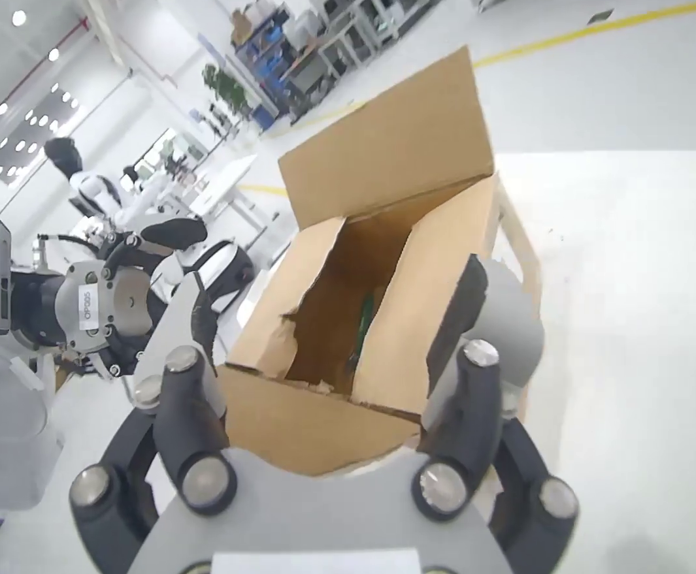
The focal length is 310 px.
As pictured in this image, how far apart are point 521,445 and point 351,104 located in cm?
423.4

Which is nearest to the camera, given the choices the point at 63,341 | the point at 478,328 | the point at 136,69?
the point at 478,328

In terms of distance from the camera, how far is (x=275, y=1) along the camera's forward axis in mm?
5147

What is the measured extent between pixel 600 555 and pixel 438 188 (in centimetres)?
32.8

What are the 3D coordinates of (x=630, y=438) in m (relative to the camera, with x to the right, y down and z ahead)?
(0.229, 0.124, 0.251)

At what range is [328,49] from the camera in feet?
15.588

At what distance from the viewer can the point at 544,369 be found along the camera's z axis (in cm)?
32.2

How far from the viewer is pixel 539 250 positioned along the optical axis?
39.9 cm

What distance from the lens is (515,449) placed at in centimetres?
7.8

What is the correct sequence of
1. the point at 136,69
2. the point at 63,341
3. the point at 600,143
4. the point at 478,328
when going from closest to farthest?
the point at 478,328 → the point at 63,341 → the point at 600,143 → the point at 136,69

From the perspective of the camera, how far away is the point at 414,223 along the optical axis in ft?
1.194

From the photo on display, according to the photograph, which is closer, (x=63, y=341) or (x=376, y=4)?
(x=63, y=341)

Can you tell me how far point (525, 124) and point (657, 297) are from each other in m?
1.629

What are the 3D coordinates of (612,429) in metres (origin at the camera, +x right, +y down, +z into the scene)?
(0.222, 0.120, 0.262)

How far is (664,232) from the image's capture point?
31.5 centimetres

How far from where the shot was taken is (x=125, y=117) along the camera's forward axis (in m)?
6.400

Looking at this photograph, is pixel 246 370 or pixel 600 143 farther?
pixel 600 143

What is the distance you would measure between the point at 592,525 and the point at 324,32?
20.578 feet

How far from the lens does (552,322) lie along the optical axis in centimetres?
34.2

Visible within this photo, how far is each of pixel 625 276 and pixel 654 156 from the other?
0.182 metres

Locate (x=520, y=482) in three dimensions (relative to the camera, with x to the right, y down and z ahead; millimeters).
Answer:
(39, 45, 73)

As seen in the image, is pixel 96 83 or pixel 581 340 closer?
pixel 581 340

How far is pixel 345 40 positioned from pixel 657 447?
5.650 meters
